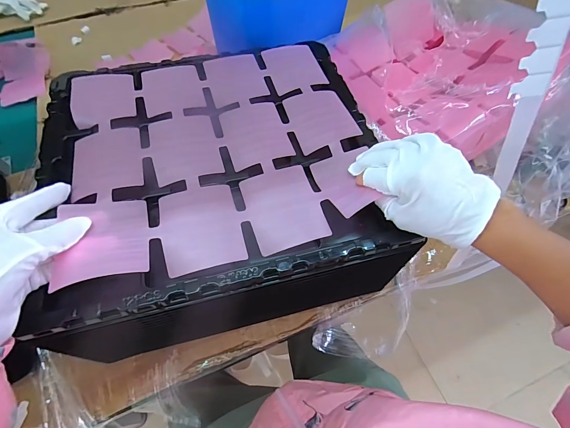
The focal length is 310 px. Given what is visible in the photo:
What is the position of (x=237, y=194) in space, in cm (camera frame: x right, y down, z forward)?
(-4.9, -2.0, 31.7)

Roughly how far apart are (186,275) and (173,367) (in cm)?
16.9

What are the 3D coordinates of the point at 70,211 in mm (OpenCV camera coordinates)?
(-192, -3, 277)

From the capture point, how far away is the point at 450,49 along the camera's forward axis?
1.743 ft

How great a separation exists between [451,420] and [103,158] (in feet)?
1.26

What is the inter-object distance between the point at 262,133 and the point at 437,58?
348 mm

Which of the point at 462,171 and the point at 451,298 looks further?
the point at 451,298

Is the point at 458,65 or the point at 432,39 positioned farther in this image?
the point at 432,39

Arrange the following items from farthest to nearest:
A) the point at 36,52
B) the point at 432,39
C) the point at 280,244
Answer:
the point at 36,52, the point at 432,39, the point at 280,244

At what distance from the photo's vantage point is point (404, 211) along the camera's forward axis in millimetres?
268

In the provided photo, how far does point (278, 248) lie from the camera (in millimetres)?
294

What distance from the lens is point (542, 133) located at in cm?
48.1

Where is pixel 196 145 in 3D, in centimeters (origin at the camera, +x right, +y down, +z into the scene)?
(-9.9, -7.7, 34.7)

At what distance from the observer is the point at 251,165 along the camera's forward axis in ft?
1.10

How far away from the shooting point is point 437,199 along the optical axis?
0.812 feet

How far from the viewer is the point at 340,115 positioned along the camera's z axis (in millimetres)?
369

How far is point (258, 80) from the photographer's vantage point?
0.41 metres

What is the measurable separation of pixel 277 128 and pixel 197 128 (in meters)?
0.10

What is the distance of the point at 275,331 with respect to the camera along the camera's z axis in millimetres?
400

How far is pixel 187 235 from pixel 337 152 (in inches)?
7.16

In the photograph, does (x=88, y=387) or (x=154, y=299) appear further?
(x=88, y=387)

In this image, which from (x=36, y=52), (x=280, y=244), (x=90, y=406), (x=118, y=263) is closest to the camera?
(x=118, y=263)

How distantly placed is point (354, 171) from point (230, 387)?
1.520ft
